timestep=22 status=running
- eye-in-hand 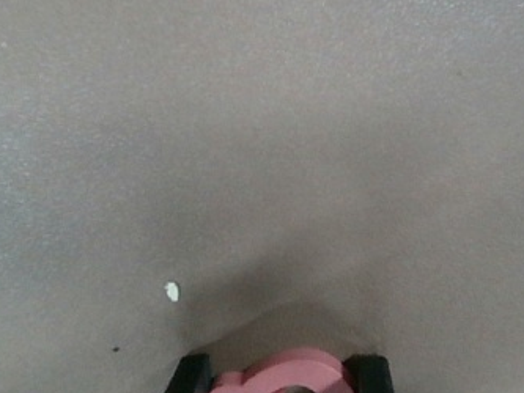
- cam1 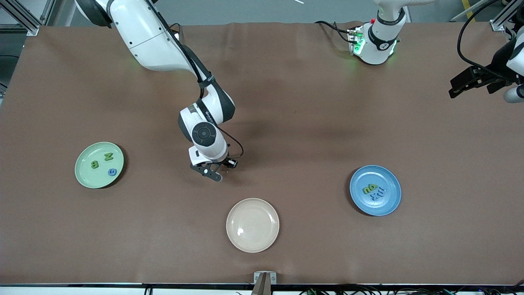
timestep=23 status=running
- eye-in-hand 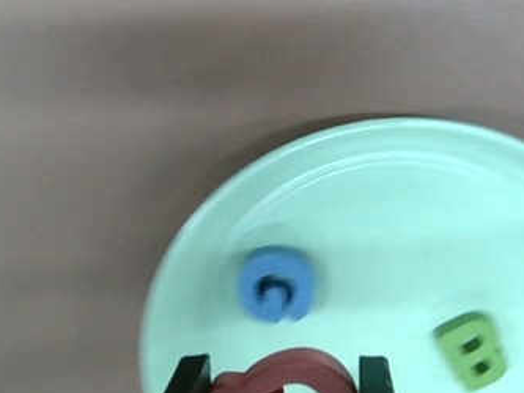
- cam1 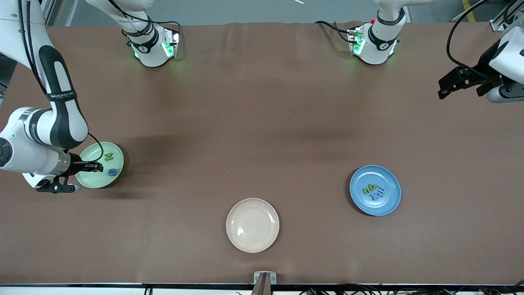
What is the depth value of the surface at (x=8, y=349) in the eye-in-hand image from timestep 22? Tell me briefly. Roughly 16.2 cm from the viewpoint.
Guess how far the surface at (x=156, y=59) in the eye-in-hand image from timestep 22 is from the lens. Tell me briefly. 14.3 cm.
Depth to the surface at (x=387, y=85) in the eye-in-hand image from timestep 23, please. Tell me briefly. Approximately 22.5 cm.
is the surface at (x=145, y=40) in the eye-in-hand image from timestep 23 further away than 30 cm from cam No
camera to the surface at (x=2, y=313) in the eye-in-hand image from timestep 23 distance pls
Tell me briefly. Maybe 27.2 cm.
